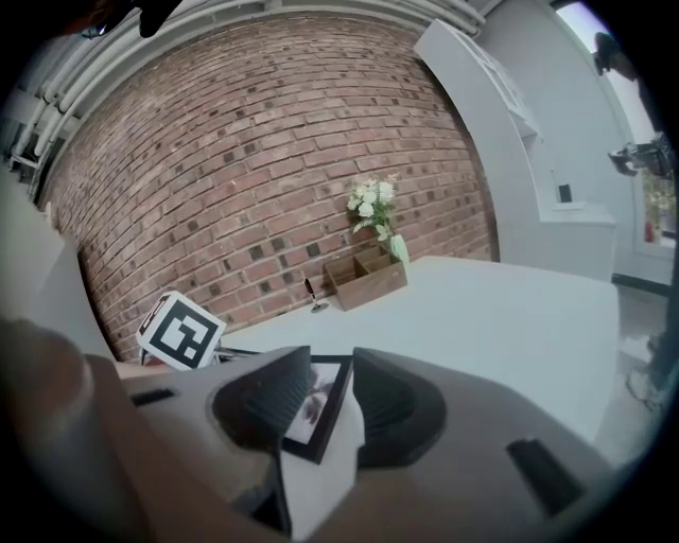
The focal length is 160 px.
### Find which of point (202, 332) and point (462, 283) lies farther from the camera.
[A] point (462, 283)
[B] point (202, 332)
A

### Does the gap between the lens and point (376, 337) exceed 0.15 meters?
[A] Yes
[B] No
A

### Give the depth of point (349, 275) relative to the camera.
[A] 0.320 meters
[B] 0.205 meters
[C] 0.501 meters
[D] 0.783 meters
C

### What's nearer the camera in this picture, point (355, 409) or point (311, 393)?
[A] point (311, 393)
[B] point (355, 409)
B

